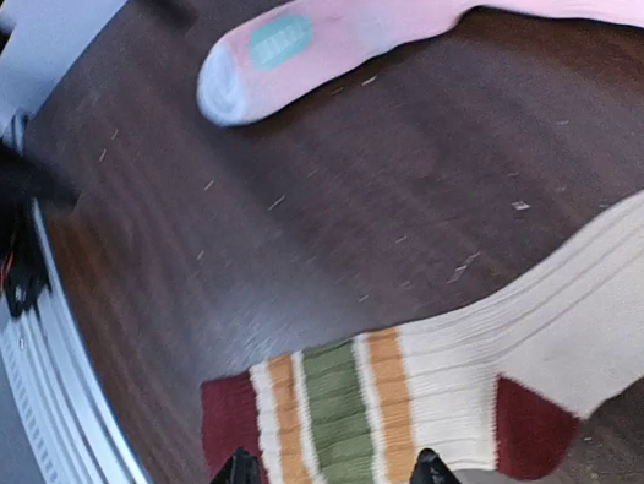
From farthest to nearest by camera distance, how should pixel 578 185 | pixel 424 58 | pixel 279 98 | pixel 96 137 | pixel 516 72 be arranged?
pixel 96 137
pixel 279 98
pixel 424 58
pixel 516 72
pixel 578 185

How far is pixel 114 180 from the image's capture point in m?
0.322

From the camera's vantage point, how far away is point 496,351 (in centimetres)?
18.1

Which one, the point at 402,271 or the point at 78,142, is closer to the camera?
the point at 402,271

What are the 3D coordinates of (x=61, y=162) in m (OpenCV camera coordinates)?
(-0.272, -0.084, 0.372)

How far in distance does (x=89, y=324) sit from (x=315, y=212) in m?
0.208

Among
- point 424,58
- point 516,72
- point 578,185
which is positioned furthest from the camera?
point 424,58

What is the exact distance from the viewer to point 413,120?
0.751 feet

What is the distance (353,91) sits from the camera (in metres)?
0.250

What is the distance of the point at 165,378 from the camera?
25.2 centimetres

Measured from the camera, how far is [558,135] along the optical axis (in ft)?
0.635

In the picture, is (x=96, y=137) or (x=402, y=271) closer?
(x=402, y=271)

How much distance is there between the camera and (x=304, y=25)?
265mm

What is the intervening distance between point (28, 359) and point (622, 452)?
17.98 inches

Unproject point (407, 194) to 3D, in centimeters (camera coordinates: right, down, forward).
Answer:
(4.6, -2.6, 21.9)

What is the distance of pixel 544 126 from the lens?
0.198 meters

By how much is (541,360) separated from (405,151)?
0.132 metres

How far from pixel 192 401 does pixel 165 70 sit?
27.7cm

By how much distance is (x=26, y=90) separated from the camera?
0.455 meters

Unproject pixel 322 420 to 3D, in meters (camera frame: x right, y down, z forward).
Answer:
(0.000, 0.094, 0.205)

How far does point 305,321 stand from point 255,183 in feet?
0.311

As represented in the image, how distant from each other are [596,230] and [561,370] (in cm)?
7.1

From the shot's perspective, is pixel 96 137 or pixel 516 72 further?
pixel 96 137
